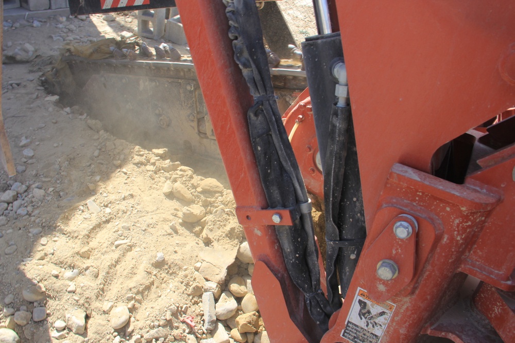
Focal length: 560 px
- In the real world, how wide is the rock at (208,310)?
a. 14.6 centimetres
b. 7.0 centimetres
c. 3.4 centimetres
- c. 3.4 centimetres
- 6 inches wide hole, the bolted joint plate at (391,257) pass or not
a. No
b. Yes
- b. Yes
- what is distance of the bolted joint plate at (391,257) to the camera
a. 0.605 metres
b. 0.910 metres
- b. 0.910 metres
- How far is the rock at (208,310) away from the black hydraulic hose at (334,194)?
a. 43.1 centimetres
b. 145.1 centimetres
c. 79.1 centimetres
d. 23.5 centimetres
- c. 79.1 centimetres
